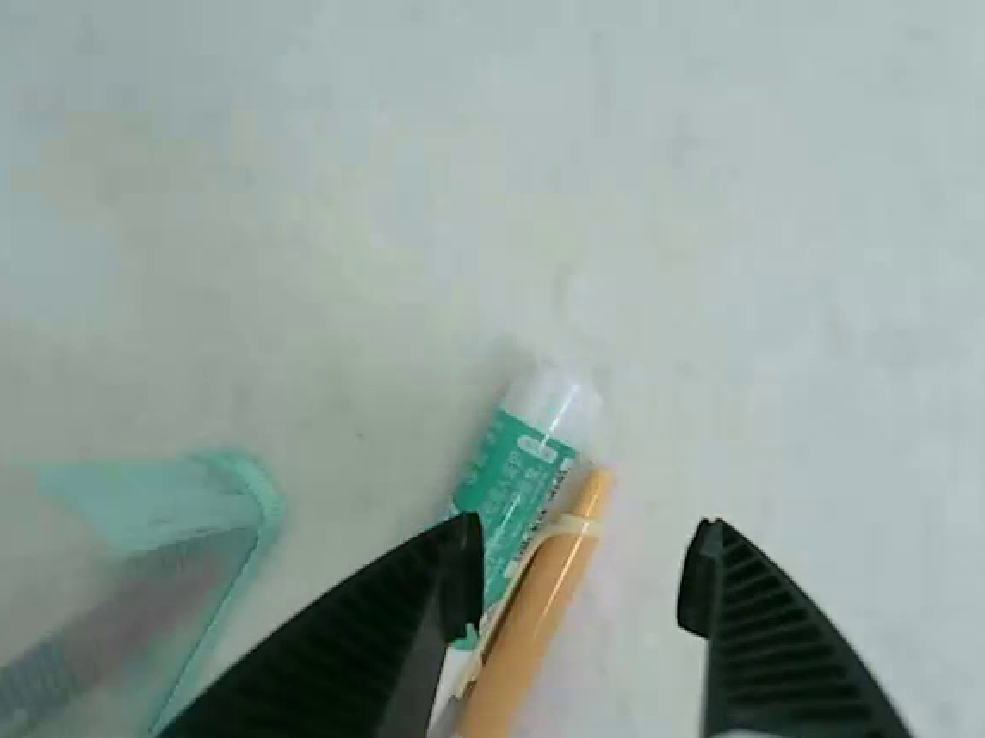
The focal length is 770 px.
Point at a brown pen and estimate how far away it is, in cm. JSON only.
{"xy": [543, 594], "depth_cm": 16.9}
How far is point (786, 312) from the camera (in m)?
0.179
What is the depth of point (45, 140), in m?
0.194
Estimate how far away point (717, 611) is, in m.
0.107
